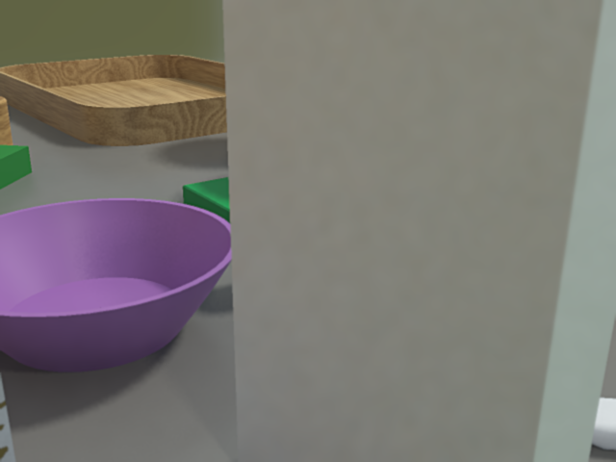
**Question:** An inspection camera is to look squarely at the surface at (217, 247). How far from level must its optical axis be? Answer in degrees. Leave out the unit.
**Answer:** 32

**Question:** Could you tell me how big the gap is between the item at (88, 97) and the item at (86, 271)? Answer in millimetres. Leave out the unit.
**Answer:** 230

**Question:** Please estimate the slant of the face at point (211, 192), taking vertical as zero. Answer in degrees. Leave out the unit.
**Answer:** 89

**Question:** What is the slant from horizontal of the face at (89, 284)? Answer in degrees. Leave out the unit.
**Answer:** 1

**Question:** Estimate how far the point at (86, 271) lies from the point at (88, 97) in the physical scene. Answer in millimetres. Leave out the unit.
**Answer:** 449

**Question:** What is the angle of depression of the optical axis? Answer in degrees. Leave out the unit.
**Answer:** 21

